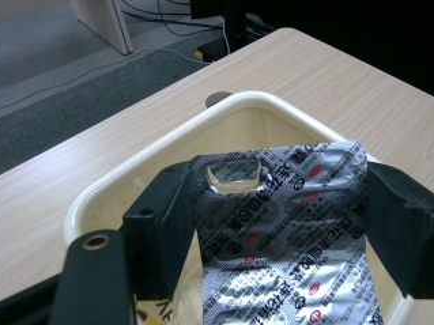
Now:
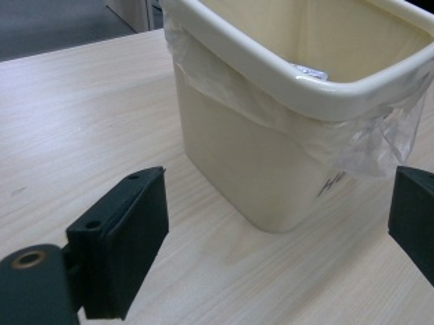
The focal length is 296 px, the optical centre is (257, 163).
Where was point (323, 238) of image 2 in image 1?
out of view
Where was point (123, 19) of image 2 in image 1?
[96, 33]
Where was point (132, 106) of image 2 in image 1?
hidden
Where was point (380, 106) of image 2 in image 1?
out of view
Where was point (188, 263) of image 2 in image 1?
out of view
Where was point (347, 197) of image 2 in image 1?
out of view
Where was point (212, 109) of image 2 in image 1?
out of view
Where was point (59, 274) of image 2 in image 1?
on the gripper
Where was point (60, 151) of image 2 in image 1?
out of view
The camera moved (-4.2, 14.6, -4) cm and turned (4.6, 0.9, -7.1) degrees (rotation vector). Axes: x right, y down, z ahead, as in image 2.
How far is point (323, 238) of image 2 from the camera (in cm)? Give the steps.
Match in image 1: out of view, so can't triangulate
Depth by eye ~ 24.9 cm
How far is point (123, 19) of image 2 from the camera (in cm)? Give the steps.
Match in image 1: (96, 33)
Lens distortion: small
Corrected for the turn = (96, 33) rotated by (-4.6, -0.9, 7.1) degrees = (111, 41)
Parallax in y = 41 - 19 = 22 px
Pixels from centre = 41 - 163 = -122 px
Depth = (focal length * move down - pixels from centre * move ahead) / parallax = (296 * 14.6 - (-122) * (-4)) / 22 = (4321.6 - 488) / 22 = 3833.6 / 22 = 174.3 cm
